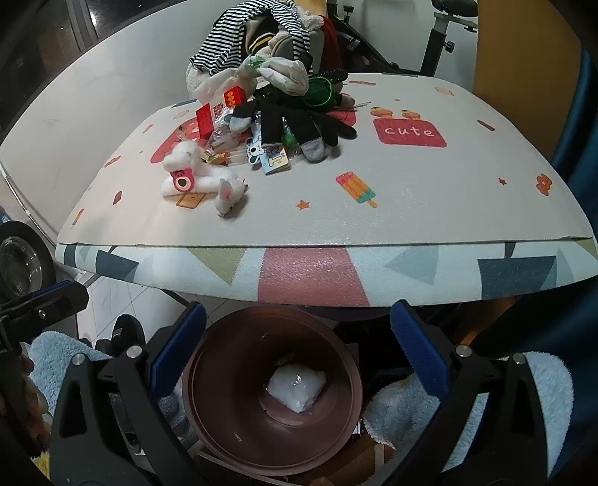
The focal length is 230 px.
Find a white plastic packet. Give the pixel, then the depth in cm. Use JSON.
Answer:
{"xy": [296, 389], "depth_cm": 41.3}

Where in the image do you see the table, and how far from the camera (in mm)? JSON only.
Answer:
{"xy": [411, 209], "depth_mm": 186}

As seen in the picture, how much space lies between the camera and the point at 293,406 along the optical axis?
396mm

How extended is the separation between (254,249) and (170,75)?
118.3 centimetres

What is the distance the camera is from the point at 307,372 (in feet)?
1.399

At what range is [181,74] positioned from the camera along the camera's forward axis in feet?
2.705

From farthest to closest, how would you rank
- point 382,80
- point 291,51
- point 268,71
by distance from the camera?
1. point 291,51
2. point 382,80
3. point 268,71

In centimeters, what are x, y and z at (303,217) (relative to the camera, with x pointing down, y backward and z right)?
(-2.0, -20.2, 0.4)

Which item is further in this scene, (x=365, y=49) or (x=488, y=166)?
(x=365, y=49)

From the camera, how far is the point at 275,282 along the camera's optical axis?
0.178 metres

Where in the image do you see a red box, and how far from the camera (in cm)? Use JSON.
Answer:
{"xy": [207, 119], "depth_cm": 30.8}

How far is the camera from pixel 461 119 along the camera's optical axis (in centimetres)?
27.2

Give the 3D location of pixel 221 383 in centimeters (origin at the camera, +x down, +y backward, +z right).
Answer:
(25.7, -33.8, -14.0)

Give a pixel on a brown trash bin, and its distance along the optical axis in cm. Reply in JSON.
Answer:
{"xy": [209, 422], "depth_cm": 25.2}

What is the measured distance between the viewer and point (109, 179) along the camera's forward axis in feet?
1.209

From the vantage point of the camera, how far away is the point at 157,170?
0.322 meters

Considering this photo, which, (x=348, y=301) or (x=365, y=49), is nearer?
(x=348, y=301)

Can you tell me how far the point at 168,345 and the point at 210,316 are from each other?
2.280 feet

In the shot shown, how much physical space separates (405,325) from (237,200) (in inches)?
7.28

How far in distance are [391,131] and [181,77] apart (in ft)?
3.749

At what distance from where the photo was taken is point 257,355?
16.23 inches
